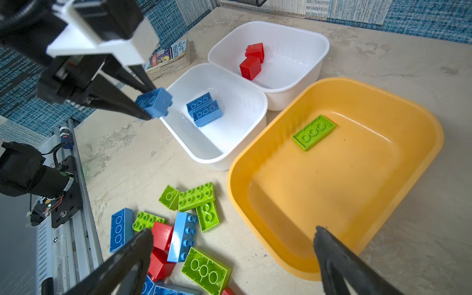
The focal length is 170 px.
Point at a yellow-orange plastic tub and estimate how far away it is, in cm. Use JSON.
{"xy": [338, 186], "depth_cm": 24.2}
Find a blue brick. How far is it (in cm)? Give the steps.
Pixel: (182, 242)
Edges: (172, 235), (193, 240)
Apparent size = √((193 − 172)² + (240 − 235)²) = 22 px
True size ≈ 3.4 cm
Depth = focal length × true size / apparent size = 170 × 3.4 / 22 = 26.3 cm
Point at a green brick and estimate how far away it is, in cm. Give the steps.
Pixel: (308, 136)
Edges: (298, 144), (329, 120)
Apparent size = √((329 − 298)² + (144 − 120)²) = 39 px
True size ≈ 6.6 cm
Depth = focal length × true size / apparent size = 170 × 6.6 / 39 = 28.8 cm
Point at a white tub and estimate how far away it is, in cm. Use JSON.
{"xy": [295, 48], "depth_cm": 36.9}
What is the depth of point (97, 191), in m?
0.396
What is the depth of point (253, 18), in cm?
55.6
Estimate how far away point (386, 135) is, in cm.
24.8
